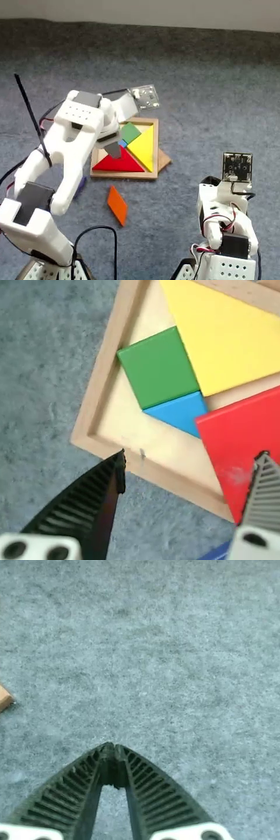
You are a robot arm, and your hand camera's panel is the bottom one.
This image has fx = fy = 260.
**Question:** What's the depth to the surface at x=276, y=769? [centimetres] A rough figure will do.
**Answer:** 16 centimetres

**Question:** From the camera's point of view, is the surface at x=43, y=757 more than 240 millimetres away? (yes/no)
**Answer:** no

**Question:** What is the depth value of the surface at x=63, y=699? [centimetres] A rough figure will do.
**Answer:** 17 centimetres

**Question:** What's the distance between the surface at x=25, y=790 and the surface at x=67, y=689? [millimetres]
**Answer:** 66 millimetres

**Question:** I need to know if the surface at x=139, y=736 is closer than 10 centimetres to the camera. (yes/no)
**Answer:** no

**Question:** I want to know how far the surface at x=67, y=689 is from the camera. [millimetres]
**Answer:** 173 millimetres

